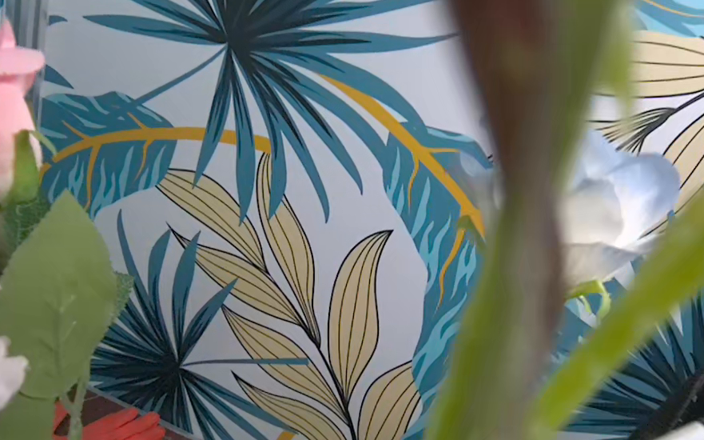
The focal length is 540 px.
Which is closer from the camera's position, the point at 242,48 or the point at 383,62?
the point at 383,62

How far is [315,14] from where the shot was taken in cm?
62.8

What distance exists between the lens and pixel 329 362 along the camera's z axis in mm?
693

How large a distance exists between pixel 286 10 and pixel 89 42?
0.849ft

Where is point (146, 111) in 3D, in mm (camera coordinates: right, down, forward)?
(-253, -118, 704)

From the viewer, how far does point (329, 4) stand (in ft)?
2.039

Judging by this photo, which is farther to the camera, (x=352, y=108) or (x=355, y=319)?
(x=355, y=319)

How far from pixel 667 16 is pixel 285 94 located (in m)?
0.396

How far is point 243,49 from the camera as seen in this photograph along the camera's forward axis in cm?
65.7

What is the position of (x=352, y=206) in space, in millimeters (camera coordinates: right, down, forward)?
(1, -10, 652)

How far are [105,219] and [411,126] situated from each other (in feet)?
1.415

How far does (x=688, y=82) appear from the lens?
54.3cm

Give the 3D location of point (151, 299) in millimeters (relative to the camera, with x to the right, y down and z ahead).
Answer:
(-278, 108, 749)

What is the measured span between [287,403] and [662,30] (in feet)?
1.937

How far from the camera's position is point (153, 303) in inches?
29.46

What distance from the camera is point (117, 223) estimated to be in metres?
0.742

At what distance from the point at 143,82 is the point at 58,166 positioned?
0.568 ft

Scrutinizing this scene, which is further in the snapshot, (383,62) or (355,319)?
(355,319)

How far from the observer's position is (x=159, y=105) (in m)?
0.698

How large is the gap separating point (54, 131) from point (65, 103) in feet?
0.133

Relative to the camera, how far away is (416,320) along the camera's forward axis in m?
0.653
